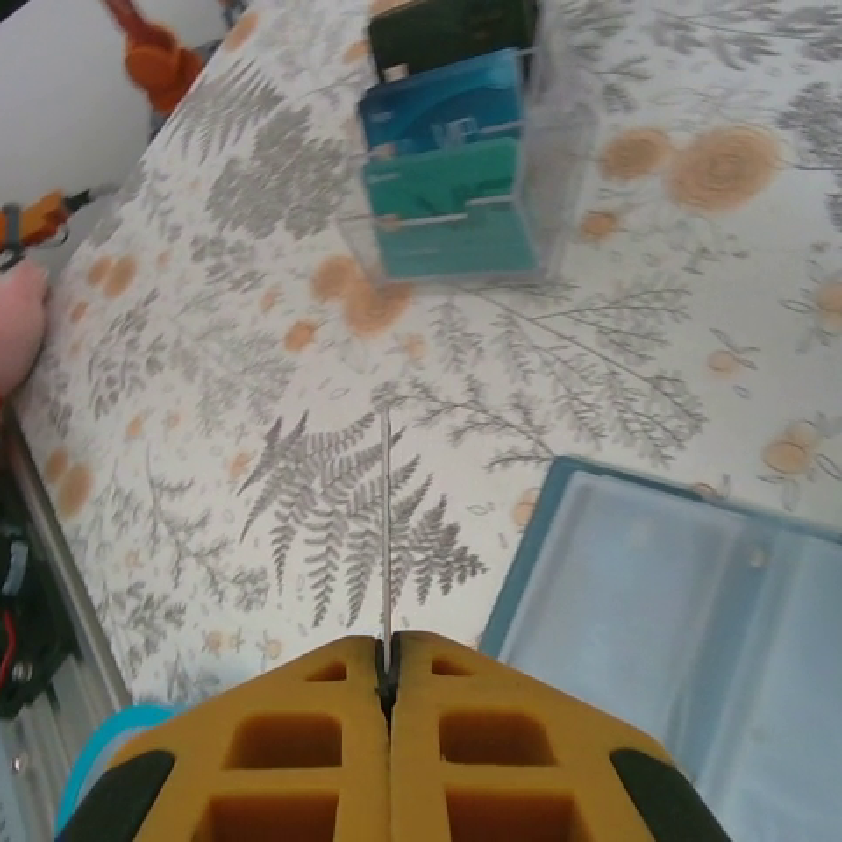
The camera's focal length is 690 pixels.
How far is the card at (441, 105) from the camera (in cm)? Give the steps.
Real size ≈ 3.5 cm
Edges: (435, 68), (448, 146)
Apparent size = √((448 - 435)² + (146 - 68)²) = 79 px
Depth = focal length · real size / apparent size = 690 · 3.5 / 79 = 30.6 cm
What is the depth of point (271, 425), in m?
0.39
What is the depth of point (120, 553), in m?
0.43
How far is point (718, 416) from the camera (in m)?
0.25
